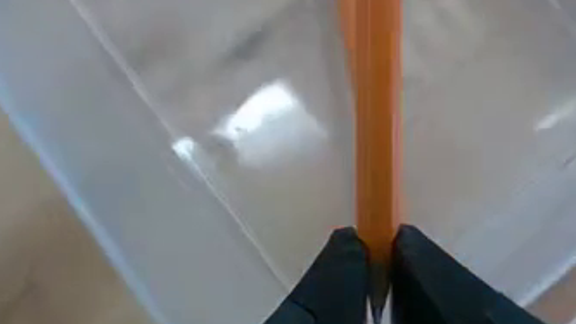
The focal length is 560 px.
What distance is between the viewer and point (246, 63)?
17.1cm

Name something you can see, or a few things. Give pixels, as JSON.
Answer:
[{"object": "orange pencil", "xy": [377, 30]}]

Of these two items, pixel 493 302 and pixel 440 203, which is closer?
pixel 493 302

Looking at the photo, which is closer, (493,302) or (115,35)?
(493,302)

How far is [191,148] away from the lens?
16.9 centimetres

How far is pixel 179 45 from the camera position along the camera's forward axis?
0.173 metres

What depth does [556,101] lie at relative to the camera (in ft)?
0.547

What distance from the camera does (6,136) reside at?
0.172 metres

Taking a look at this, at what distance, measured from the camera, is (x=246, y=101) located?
170 millimetres

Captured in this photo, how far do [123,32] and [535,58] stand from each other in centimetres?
12.7

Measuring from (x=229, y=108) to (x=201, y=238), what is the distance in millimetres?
39

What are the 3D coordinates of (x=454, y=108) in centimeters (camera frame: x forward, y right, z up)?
(16.8, 5.1, 1.6)

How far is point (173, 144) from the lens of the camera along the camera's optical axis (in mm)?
170

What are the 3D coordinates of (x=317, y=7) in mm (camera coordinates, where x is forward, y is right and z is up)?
(172, 9, 48)

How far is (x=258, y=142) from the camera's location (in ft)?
0.553

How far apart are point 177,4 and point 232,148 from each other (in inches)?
1.89

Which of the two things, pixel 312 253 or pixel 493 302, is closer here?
pixel 493 302

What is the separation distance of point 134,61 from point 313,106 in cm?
5.6
